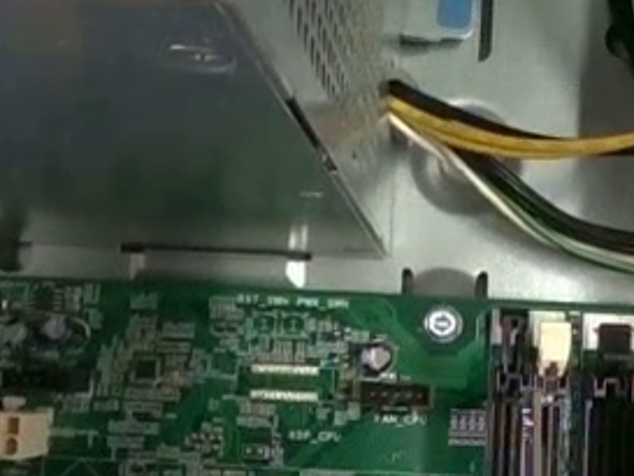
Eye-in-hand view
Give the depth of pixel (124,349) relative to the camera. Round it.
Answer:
22 centimetres.
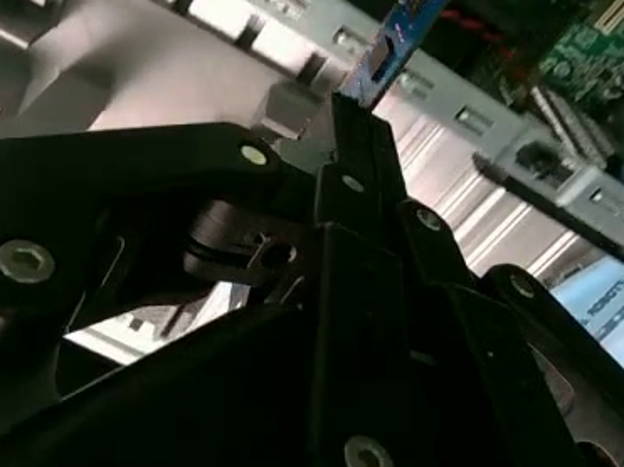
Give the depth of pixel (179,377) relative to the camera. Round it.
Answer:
7 centimetres.
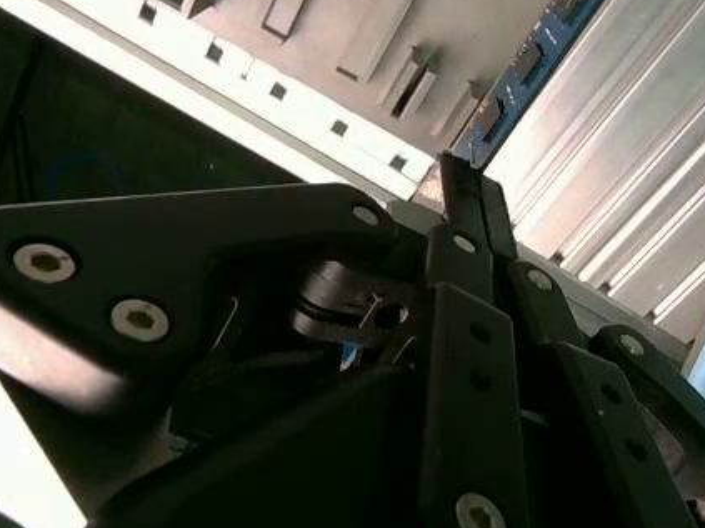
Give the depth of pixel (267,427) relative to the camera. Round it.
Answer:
8 centimetres.
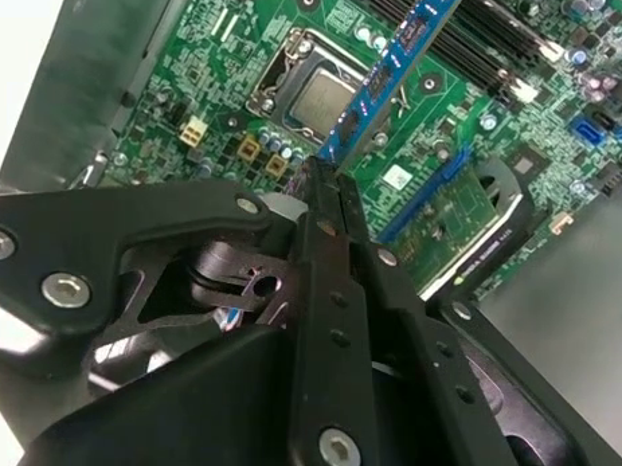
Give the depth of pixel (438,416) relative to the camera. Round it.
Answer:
8 centimetres.
